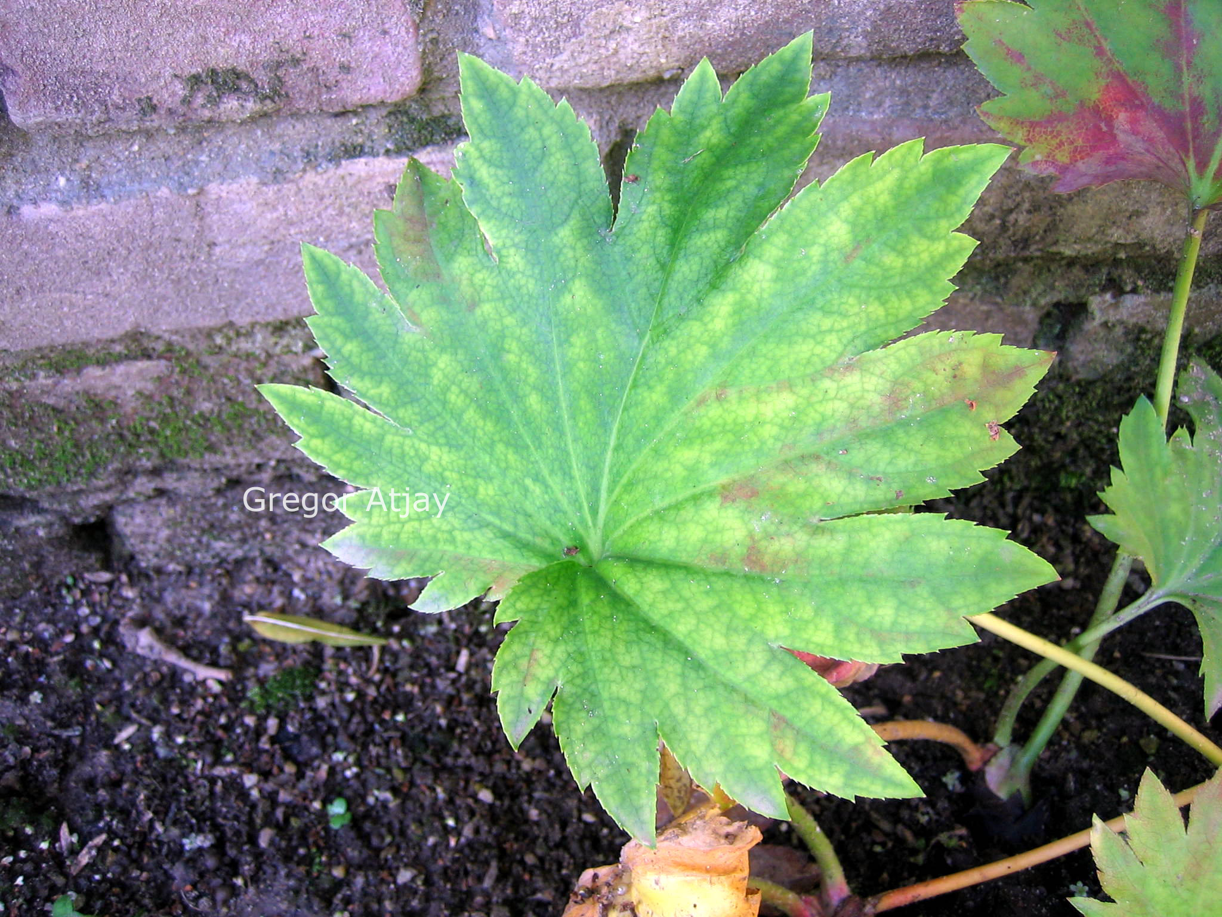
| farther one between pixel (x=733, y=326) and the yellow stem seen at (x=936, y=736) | the yellow stem seen at (x=936, y=736) |
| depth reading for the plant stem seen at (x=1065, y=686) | 37.0 cm |
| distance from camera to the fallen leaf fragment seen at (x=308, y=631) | 42.4 cm |
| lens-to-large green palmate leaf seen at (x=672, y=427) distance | 33.0 cm |
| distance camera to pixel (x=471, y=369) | 33.1 cm |
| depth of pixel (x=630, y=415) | 33.2 cm |
